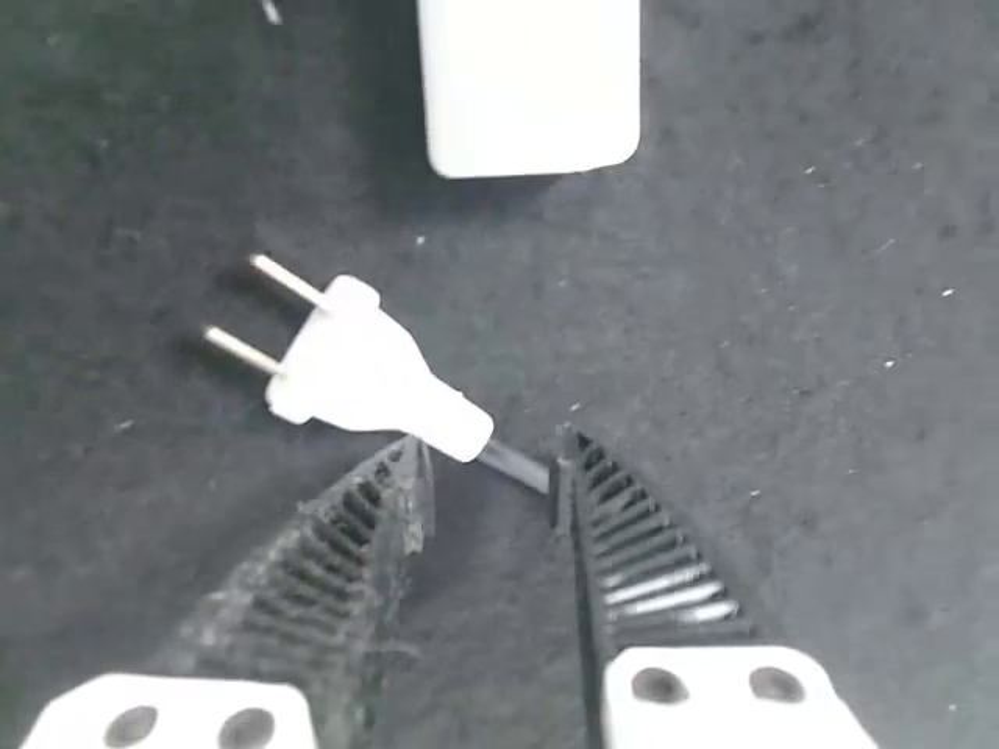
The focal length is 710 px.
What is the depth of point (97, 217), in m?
0.105
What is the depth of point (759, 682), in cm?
7.7
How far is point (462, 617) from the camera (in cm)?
14.6
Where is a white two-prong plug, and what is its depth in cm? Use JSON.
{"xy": [351, 373], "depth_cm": 11.9}
